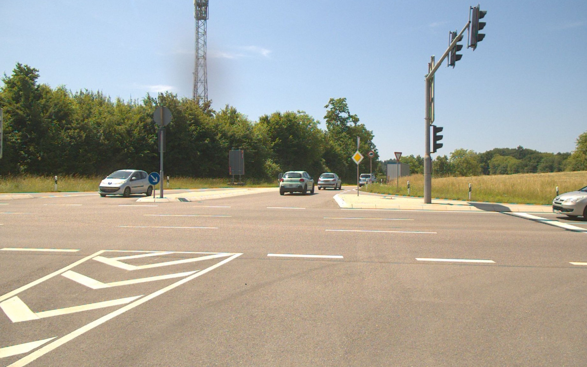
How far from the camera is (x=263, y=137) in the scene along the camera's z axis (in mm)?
72765

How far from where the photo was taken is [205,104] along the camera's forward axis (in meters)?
69.7

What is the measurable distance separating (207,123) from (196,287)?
2274 inches

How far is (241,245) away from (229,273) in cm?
292

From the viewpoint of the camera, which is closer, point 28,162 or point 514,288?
point 514,288

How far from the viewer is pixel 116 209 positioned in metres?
20.2

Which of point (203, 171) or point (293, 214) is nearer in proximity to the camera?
point (293, 214)

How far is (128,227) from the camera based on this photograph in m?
14.4

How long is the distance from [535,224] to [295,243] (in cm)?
905

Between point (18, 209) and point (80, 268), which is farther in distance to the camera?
point (18, 209)

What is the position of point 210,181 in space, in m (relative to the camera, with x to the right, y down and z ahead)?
(-8.96, -0.20, 55.78)

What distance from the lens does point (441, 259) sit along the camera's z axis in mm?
9966

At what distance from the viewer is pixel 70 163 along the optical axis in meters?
51.1

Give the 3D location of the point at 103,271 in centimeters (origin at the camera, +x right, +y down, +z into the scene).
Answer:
(-306, 135, 832)

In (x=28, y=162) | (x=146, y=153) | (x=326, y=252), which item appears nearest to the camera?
(x=326, y=252)

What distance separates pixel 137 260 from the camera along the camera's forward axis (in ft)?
30.4

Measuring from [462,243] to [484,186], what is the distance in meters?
24.2

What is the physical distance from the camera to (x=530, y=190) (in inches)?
1292

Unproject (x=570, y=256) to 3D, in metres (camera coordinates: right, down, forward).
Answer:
(5.66, 1.42, 10.49)

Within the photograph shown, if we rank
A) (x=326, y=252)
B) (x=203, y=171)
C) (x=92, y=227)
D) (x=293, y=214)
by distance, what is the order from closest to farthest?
(x=326, y=252) < (x=92, y=227) < (x=293, y=214) < (x=203, y=171)

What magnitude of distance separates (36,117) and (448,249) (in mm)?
49144

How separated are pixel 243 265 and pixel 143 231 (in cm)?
564

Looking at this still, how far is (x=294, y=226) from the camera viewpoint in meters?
14.9
